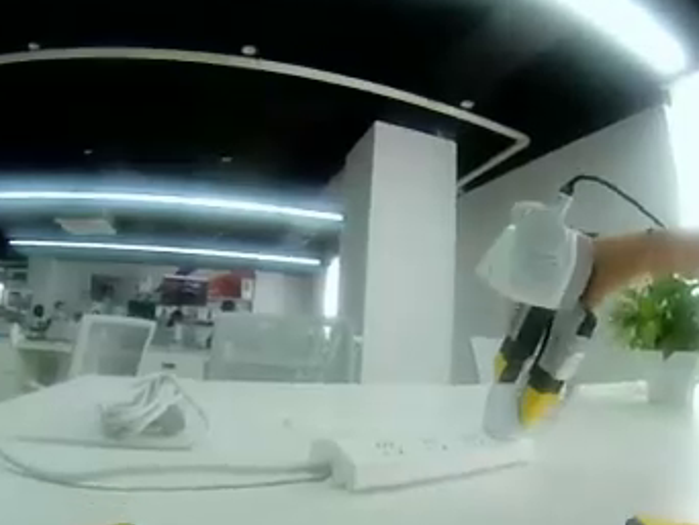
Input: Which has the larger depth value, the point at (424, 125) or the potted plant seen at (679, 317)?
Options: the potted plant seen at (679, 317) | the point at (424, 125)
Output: the point at (424, 125)
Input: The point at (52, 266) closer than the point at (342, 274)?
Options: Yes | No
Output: No
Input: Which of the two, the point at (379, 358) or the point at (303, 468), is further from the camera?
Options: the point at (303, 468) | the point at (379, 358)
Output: the point at (379, 358)
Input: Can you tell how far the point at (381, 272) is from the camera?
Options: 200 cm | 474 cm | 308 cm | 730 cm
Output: 308 cm
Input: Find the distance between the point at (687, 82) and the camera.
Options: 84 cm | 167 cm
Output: 167 cm
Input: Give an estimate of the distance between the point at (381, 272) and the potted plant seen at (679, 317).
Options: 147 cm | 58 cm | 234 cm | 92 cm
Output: 234 cm
